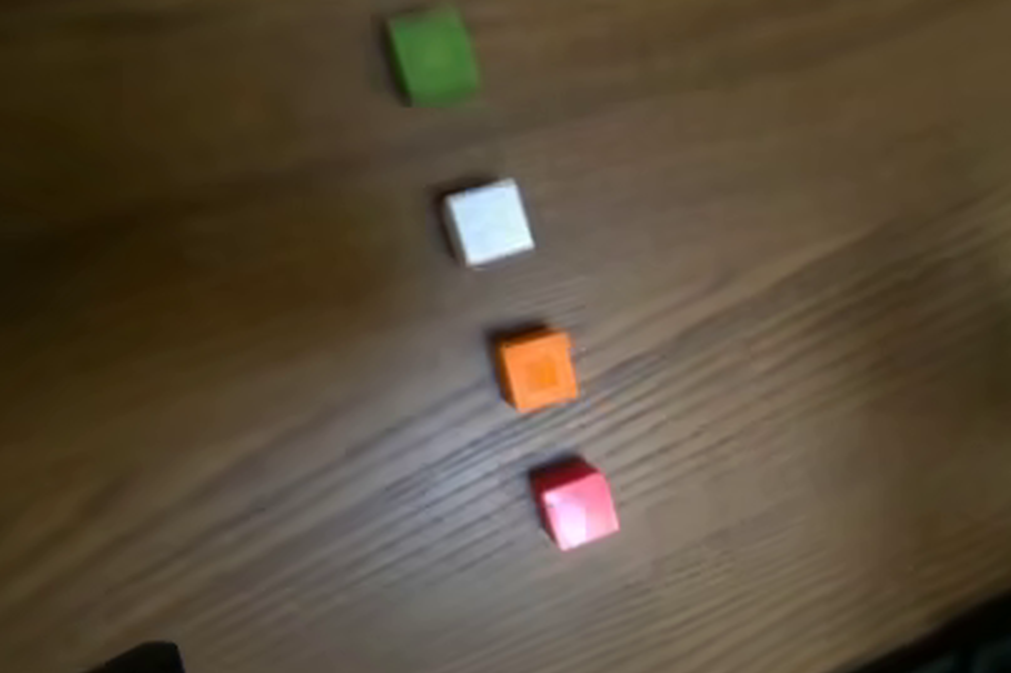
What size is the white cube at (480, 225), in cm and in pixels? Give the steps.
Real span: about 2.9 cm
Edges: (451, 234), (523, 213)
Span in the image = sqrt((523 - 451)^2 + (234 - 213)^2) = 75 px
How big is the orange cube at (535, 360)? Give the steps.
Real span: about 2.9 cm
Edges: (530, 333), (544, 406)
Span in the image = sqrt((544 - 530)^2 + (406 - 333)^2) = 74 px
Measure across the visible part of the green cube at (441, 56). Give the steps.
Real span: about 2.8 cm
Edges: (396, 67), (471, 49)
Span in the image = sqrt((471 - 396)^2 + (67 - 49)^2) = 77 px
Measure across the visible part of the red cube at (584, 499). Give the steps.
Real span: about 2.9 cm
Edges: (541, 514), (610, 491)
Span in the image = sqrt((610 - 541)^2 + (514 - 491)^2) = 73 px
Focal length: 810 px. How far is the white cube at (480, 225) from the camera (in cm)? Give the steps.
Depth = focal length * real span / span in the image = 810 * 2.9 / 75 = 31.3 cm
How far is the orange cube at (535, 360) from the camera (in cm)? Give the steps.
Depth = focal length * real span / span in the image = 810 * 2.9 / 74 = 31.7 cm
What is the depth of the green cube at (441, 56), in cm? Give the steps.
Depth = focal length * real span / span in the image = 810 * 2.8 / 77 = 29.5 cm
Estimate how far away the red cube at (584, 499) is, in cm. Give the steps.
Depth = focal length * real span / span in the image = 810 * 2.9 / 73 = 32.2 cm
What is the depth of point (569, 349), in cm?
34.2
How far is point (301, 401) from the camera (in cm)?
31.9
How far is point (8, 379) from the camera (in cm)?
29.3
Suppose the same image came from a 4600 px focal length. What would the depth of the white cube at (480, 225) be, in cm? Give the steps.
Depth = focal length * real span / span in the image = 4600 * 2.9 / 75 = 177.9 cm
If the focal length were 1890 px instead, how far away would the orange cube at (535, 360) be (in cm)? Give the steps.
Depth = focal length * real span / span in the image = 1890 * 2.9 / 74 = 74.1 cm
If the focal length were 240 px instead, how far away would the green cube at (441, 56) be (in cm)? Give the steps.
Depth = focal length * real span / span in the image = 240 * 2.8 / 77 = 8.7 cm
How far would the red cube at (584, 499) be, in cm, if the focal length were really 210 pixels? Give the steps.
Depth = focal length * real span / span in the image = 210 * 2.9 / 73 = 8.3 cm
